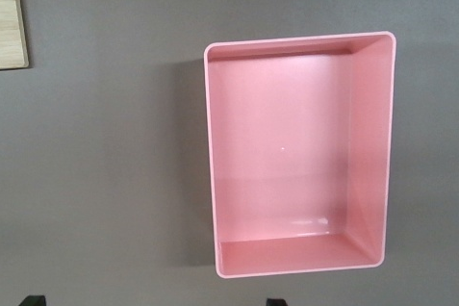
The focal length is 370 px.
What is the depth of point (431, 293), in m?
0.649
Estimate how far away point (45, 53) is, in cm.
55.4
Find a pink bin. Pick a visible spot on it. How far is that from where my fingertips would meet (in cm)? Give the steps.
Where the fingertips would meet: at (159, 305), depth ≈ 16.4 cm
Pink bin: at (300, 106), depth ≈ 57.3 cm
Ahead = object depth - fingertip depth = 57.3 - 16.4 = 40.9 cm
Right of the fingertips ≈ 19.0 cm
Down from the fingertips ≈ -15.8 cm
Total distance = sqrt(ahead^2 + right^2 + down^2) = sqrt(40.9^2 + 19.0^2 + (-15.8)^2) = 47.8 cm
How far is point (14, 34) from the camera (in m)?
0.536
